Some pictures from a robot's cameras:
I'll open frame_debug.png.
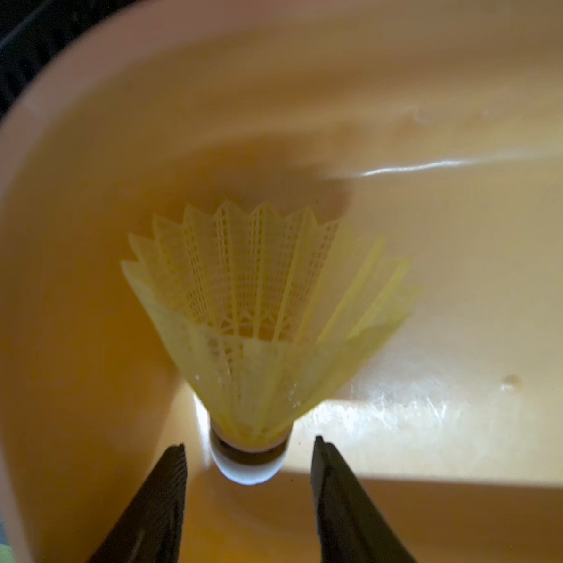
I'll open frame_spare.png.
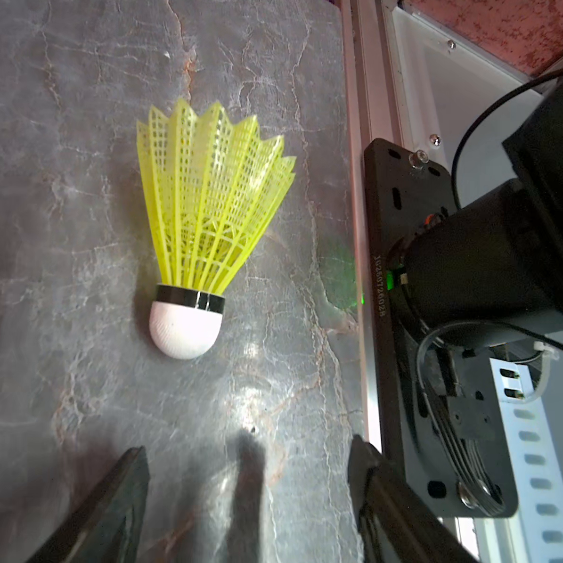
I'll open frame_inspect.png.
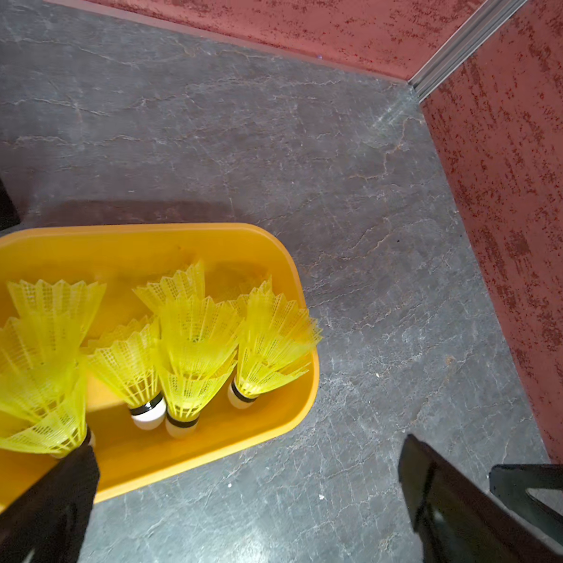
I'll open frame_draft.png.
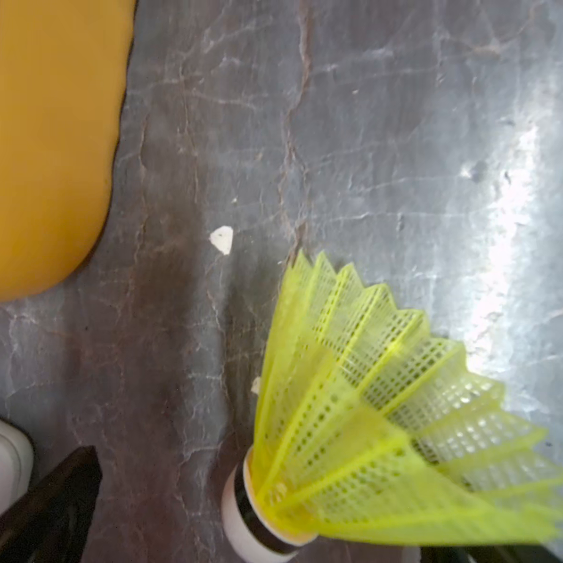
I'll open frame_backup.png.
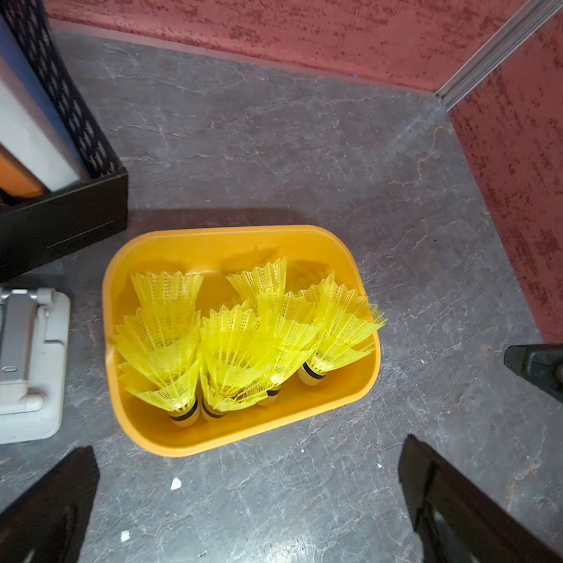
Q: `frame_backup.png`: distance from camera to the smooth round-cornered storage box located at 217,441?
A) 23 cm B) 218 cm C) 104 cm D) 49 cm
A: A) 23 cm
